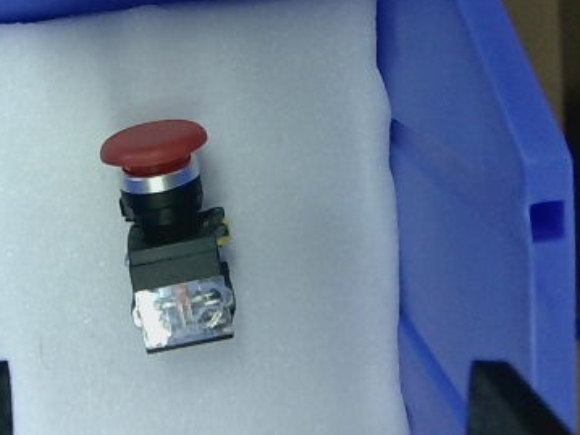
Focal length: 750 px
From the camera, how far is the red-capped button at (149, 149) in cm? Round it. 25 centimetres, roughly.
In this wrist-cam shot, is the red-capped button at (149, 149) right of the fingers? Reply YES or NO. NO
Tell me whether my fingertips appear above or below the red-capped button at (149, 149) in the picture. In the picture, the fingertips are below the red-capped button at (149, 149).
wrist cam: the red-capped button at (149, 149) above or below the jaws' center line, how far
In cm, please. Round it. Go 3 centimetres up.
